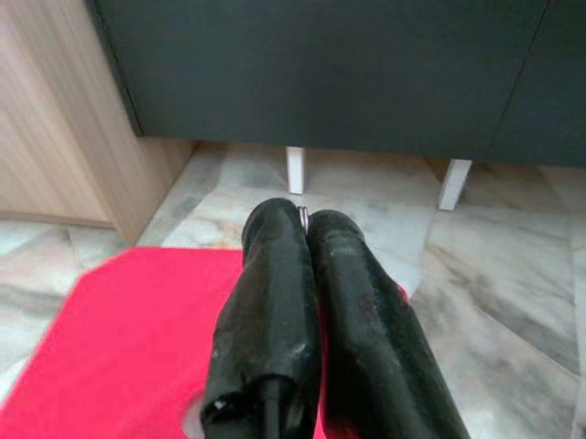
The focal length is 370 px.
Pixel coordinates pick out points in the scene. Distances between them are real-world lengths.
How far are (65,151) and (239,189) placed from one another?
1.523 ft

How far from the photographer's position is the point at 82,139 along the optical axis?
729 millimetres

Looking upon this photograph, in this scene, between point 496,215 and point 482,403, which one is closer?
point 482,403

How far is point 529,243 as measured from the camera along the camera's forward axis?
88.5 centimetres

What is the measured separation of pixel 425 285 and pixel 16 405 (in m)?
0.747

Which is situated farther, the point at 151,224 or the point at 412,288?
the point at 151,224

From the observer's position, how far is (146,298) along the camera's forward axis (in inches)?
11.05

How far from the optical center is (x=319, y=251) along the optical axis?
0.247ft

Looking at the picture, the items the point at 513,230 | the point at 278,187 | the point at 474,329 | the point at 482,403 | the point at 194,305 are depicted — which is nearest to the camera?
the point at 194,305

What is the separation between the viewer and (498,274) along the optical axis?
825 mm

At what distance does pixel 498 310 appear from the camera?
0.763 meters

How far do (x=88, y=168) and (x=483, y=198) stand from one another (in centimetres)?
97.6

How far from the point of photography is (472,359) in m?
0.691

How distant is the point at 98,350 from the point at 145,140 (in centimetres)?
77.0

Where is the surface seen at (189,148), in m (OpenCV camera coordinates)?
(-0.317, -0.202, 1.168)

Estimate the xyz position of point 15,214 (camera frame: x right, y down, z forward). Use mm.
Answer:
(-688, 5, 923)

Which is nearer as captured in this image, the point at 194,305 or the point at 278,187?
the point at 194,305

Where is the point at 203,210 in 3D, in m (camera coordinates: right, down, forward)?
(-0.240, -0.005, 1.023)

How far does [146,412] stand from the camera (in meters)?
0.220

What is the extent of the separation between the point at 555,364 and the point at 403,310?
2.697ft

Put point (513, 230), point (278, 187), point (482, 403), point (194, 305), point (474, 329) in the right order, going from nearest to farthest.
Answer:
point (194, 305), point (482, 403), point (474, 329), point (513, 230), point (278, 187)

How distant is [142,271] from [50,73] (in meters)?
0.538

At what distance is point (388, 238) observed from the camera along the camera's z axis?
914 millimetres
